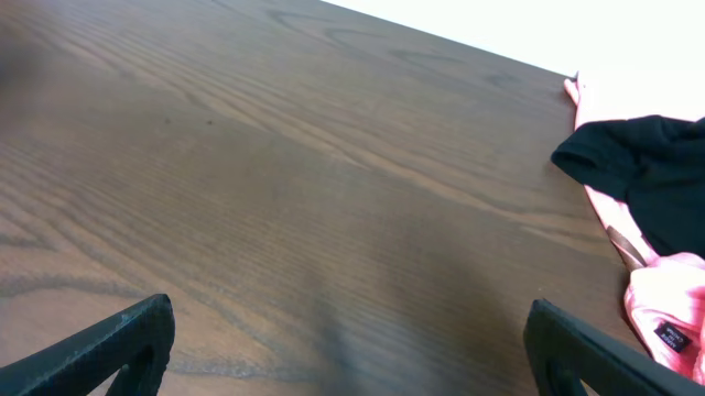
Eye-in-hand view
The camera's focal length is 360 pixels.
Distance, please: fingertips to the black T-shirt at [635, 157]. 37.5 centimeters
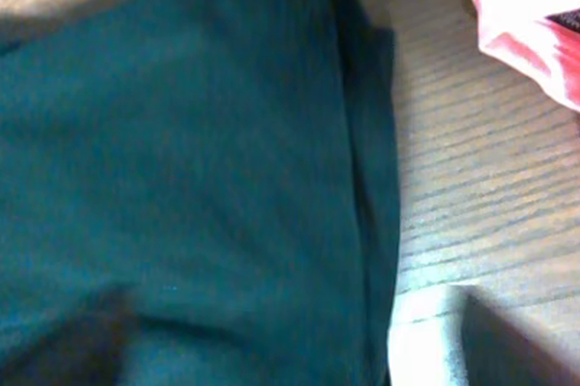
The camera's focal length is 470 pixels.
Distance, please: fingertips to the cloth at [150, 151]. 12.0 centimeters
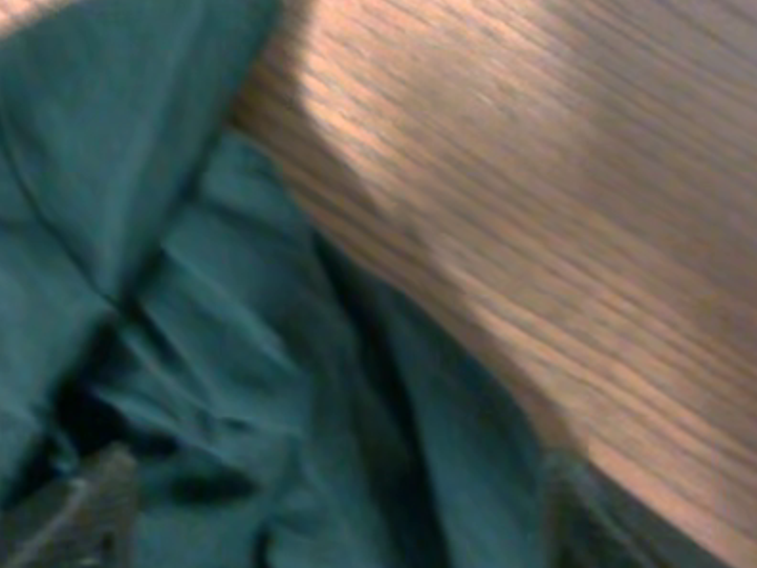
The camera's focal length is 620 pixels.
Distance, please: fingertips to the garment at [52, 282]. 12.6 centimeters
